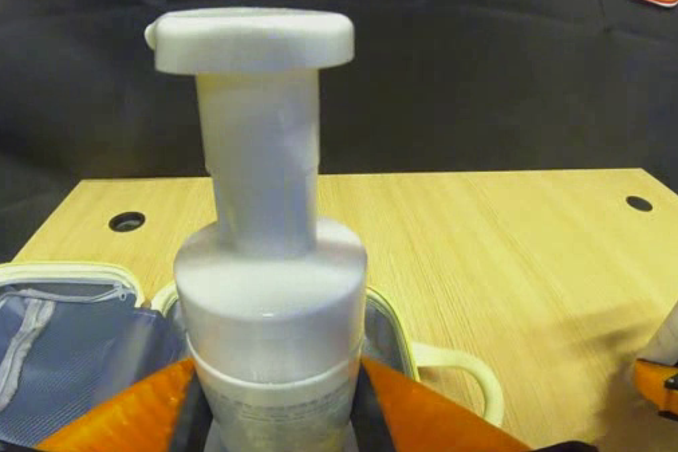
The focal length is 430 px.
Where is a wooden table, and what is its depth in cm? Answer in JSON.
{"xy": [499, 259], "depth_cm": 49.5}
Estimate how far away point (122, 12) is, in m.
0.516
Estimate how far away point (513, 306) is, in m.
0.424
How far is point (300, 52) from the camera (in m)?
0.071
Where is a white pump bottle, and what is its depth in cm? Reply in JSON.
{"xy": [264, 286], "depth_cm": 8.8}
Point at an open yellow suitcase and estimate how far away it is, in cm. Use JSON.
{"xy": [16, 353], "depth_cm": 32.2}
